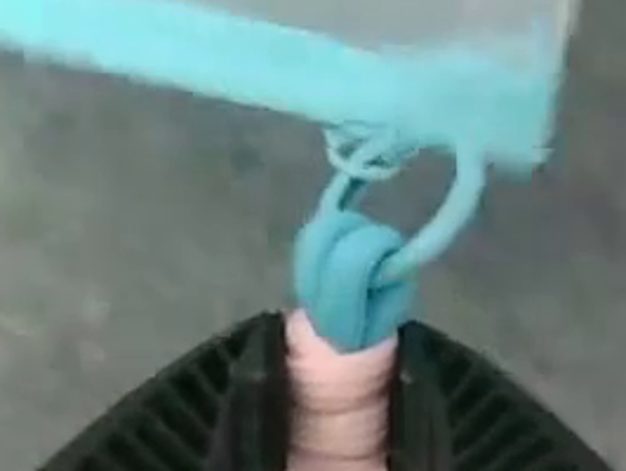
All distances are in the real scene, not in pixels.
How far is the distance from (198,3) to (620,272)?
0.296ft

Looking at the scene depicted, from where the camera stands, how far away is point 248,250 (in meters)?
0.19

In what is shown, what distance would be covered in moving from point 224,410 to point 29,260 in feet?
0.27

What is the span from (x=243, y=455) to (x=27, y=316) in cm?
8.1

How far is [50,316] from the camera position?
0.19 metres

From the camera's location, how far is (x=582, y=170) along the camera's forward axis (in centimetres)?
18.8

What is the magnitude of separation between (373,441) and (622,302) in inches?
3.31

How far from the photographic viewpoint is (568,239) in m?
0.19

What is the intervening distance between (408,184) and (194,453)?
0.293 ft

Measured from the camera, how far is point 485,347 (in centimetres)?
19.5

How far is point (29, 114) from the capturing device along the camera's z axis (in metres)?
0.18

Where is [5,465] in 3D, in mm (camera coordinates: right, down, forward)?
(-53, 40, 193)

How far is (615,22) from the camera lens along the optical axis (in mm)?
182

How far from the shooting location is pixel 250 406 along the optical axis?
0.12 metres

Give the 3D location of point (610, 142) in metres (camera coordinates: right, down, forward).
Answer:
(0.054, -0.017, 0.187)

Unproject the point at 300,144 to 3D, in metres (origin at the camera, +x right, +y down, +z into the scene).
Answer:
(-0.002, -0.016, 0.183)

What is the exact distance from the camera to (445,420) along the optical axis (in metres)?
0.11
